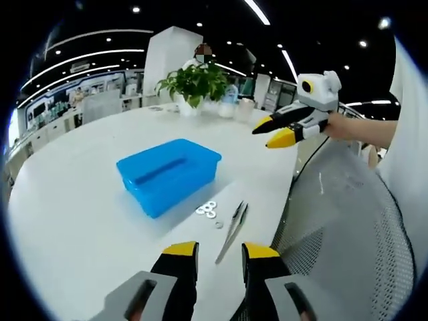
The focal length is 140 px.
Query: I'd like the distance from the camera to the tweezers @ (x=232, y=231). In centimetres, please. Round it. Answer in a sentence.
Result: The camera sees the tweezers @ (x=232, y=231) at a depth of 20 centimetres.
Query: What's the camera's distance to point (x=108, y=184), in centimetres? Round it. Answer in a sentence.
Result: Point (x=108, y=184) has a depth from the camera of 23 centimetres.
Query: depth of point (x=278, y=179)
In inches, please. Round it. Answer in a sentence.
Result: In camera coordinates, point (x=278, y=179) has a depth of 13 inches.
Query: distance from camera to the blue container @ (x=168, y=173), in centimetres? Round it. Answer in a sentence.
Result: The camera is separated from the blue container @ (x=168, y=173) by 28 centimetres.
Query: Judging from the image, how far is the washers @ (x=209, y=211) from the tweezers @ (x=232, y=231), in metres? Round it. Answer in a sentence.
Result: From the washers @ (x=209, y=211) to the tweezers @ (x=232, y=231) it is 0.05 metres.
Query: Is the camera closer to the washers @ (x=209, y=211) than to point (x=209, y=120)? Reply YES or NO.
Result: YES
